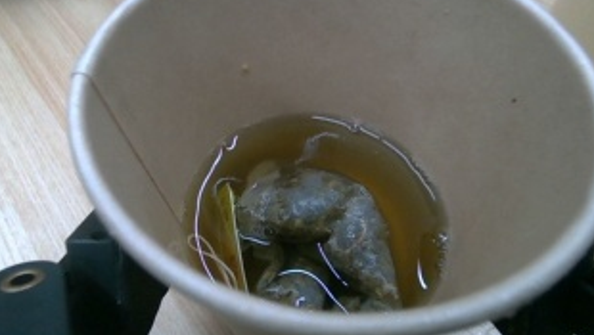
- estimated depth of the tea bag at (320, 232): 10 cm
- pixel (311, 146) farther than pixel (506, 81) by: 3 cm
- dist the tea bag at (320, 232) to pixel (311, 146): 3 cm
